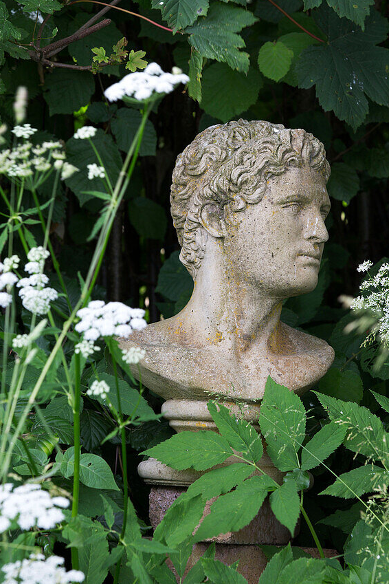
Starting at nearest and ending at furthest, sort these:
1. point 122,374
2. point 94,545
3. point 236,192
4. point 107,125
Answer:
1. point 94,545
2. point 236,192
3. point 122,374
4. point 107,125

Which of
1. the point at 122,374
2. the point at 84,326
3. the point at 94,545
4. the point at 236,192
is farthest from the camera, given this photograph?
the point at 122,374

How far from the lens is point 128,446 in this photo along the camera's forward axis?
279 cm

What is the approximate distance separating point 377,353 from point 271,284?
666 millimetres

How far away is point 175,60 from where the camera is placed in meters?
3.00

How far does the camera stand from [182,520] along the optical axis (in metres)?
1.65

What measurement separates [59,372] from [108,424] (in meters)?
0.43

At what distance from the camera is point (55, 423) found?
2.04 m

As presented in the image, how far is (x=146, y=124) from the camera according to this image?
9.44 feet

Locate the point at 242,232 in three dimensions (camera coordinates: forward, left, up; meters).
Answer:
(2.16, -0.14, 0.17)

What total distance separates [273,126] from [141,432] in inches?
44.2

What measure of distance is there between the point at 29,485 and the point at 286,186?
4.00 ft

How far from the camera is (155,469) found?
2186 mm

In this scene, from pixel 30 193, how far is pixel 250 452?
1.65 metres

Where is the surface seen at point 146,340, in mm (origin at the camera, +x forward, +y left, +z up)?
(2262, 146, -147)

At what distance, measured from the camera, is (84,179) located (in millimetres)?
2807

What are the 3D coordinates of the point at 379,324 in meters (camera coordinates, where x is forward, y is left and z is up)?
(2.39, -0.60, -0.10)

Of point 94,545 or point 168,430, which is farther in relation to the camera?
point 168,430

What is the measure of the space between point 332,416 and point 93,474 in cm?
62

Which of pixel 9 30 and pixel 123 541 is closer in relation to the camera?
pixel 123 541

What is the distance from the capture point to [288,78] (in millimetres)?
2853

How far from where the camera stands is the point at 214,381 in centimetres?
211
